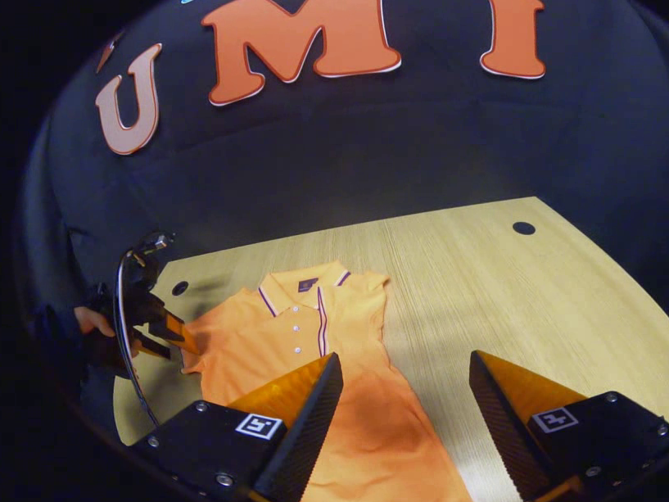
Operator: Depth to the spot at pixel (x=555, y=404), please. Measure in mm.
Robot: 57 mm
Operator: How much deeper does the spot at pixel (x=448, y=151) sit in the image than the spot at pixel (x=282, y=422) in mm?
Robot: 385 mm
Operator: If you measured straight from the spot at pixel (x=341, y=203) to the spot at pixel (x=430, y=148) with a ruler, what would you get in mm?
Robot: 232 mm
